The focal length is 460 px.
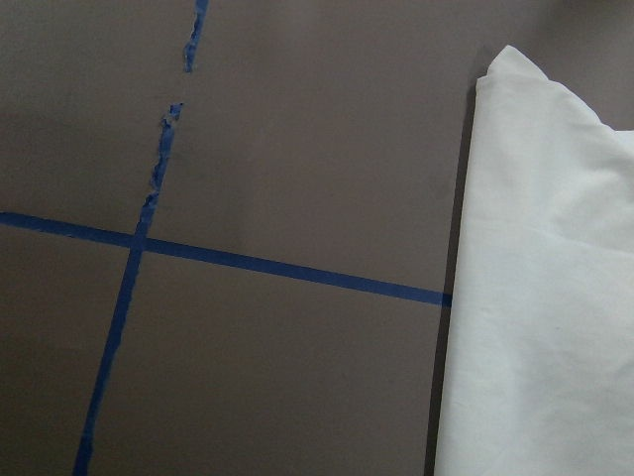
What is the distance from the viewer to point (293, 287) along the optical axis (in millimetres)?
345

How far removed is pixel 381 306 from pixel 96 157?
0.245 m

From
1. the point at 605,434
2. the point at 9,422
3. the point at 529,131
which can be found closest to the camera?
the point at 9,422

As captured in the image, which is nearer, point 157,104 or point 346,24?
point 157,104

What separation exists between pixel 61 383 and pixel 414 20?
1.313ft

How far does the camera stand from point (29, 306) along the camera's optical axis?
32.4cm

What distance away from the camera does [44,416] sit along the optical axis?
1.022ft

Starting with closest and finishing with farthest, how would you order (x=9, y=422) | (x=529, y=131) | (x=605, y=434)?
(x=9, y=422)
(x=605, y=434)
(x=529, y=131)

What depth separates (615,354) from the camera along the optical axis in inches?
13.96

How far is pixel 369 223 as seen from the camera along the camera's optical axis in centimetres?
36.1

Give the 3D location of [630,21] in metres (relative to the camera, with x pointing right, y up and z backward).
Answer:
(0.294, 0.206, -0.429)

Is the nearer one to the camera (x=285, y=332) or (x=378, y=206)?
(x=285, y=332)

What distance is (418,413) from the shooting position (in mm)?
336

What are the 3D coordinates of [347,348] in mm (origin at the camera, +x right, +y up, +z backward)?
(22, -80, -340)

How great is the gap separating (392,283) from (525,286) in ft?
0.341

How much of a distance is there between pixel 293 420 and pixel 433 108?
27.1cm

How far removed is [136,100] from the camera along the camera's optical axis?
0.363 meters

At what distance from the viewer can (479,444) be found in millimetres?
332

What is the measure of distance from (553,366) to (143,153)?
352 mm

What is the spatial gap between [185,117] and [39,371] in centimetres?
21.2

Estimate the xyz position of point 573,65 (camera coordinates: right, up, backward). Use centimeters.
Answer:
(23.0, 15.7, -41.3)

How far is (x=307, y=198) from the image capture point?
360 millimetres

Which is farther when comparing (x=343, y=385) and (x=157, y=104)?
(x=157, y=104)
